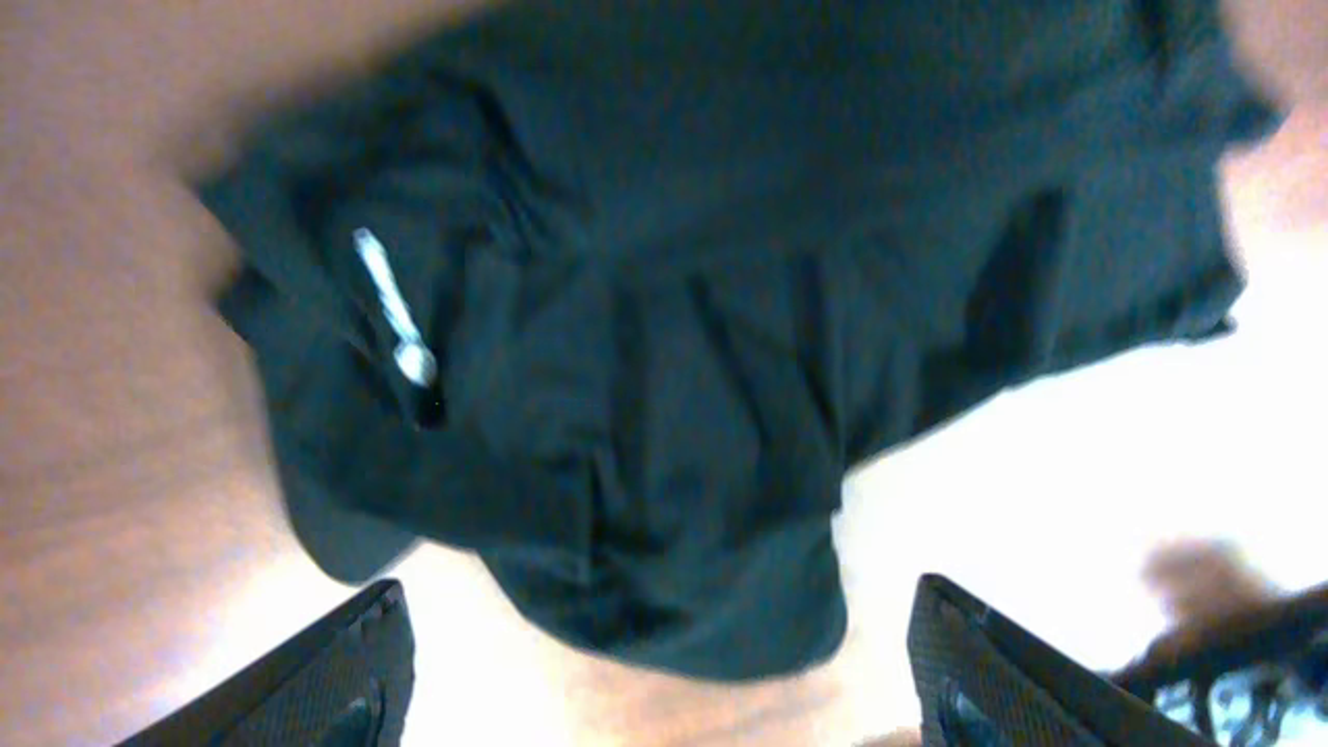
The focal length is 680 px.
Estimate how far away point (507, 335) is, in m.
0.345
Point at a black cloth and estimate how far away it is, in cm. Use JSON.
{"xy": [762, 220], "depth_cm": 34.9}
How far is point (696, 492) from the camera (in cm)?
36.2
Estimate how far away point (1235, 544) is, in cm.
44.1
